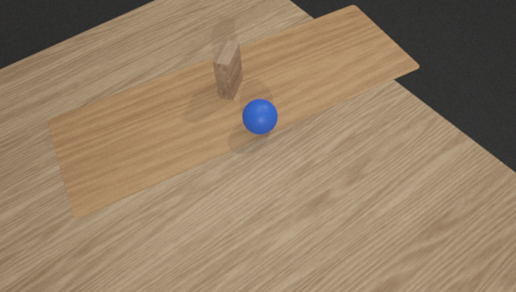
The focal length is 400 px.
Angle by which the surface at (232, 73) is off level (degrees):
90
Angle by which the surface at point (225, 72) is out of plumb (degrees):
0
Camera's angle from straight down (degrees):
34
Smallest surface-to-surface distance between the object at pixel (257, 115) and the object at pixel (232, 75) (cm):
4.7
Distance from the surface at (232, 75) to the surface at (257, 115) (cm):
9.3
